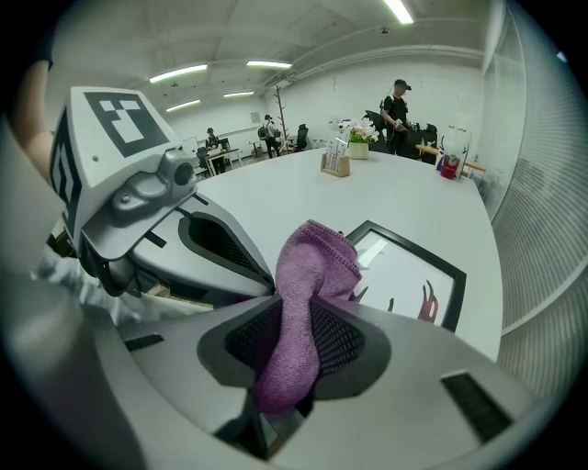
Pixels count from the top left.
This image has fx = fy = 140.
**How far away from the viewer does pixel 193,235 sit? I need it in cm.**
10.2

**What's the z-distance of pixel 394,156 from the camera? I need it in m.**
0.639

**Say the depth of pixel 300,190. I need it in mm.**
340

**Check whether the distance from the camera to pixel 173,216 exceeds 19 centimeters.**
No.

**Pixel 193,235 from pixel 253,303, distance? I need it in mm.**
74

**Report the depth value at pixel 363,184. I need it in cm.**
33.9

